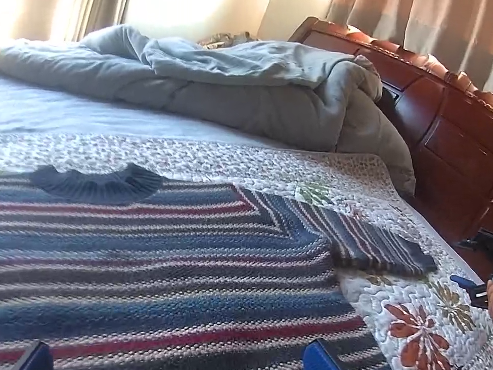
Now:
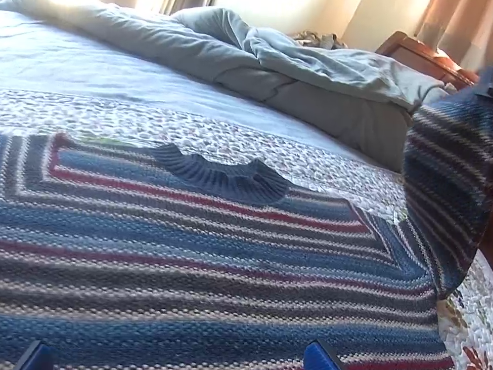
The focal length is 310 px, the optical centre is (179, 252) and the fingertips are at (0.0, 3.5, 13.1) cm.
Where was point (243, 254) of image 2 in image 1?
[93, 248]
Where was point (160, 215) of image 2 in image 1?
[22, 227]
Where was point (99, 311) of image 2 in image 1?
out of view
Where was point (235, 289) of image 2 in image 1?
[76, 277]
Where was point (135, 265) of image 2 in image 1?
out of view
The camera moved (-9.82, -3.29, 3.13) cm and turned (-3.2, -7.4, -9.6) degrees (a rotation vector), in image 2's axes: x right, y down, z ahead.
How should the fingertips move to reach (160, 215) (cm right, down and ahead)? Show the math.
Same point in image 1: (22, 227)
Lens distortion: too large to triangulate
Estimated depth ~ 27.0 cm
Right of the camera = (x - centre x) * depth / focal length = (160 - 179) * 27.0 / 310 = -1.7 cm
Down from the camera = (y - centre y) * depth / focal length = (215 - 252) * 27.0 / 310 = -3.2 cm
From the fingertips = (right, down, depth) - fingertips = (-1.7, -3.2, 27.0) - (0.0, 3.5, 13.1) = (-1.7, -6.7, 13.9) cm
Between the fingers? no
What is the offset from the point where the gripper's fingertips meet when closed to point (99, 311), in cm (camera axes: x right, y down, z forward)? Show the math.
Same point in image 1: out of view, so can't triangulate
Estimated depth ~ 18.2 cm
Right of the camera ~ -4.9 cm
Down from the camera ~ 3.6 cm
From the fingertips = (right, down, depth) - fingertips = (-4.9, 3.6, 18.2) - (0.0, 3.5, 13.1) = (-4.9, 0.1, 5.1) cm
Between the fingers? no
